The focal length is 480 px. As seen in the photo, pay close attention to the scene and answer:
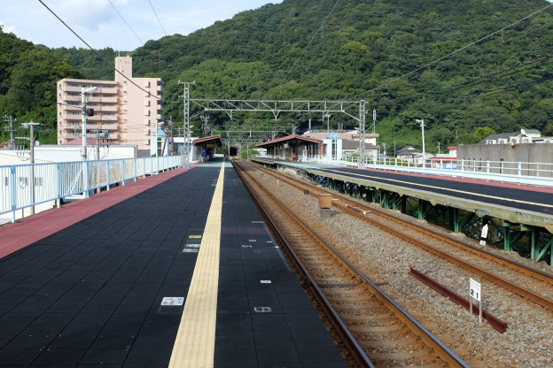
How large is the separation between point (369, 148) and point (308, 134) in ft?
39.1

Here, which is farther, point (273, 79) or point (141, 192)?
point (273, 79)

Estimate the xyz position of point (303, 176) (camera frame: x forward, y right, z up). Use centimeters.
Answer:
(4103, 229, 64)

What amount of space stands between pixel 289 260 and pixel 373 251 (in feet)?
8.68

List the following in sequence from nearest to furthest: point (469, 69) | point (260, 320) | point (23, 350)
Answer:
point (23, 350)
point (260, 320)
point (469, 69)

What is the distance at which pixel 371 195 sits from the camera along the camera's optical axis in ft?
75.2

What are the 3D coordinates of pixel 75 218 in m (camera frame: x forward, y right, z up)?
(12.20, -5.05, -0.88)

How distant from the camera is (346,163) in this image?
147ft

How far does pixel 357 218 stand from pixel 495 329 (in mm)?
10055

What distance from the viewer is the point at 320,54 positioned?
3141 inches

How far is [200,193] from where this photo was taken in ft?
66.6

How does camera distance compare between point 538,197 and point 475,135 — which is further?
point 475,135

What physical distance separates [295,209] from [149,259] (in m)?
10.5

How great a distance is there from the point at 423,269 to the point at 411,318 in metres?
3.48

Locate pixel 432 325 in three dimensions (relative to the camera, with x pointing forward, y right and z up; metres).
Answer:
(5.92, 1.91, -1.73)

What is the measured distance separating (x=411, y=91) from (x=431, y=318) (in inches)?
2718

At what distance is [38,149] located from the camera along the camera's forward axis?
44.3 metres

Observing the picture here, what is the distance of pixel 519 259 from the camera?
34.4 feet

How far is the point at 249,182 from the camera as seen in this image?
30.7 metres

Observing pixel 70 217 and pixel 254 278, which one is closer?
pixel 254 278

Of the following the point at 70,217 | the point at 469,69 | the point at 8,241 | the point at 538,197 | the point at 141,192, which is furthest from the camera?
the point at 469,69

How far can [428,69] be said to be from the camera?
248 ft

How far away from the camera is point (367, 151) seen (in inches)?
2784
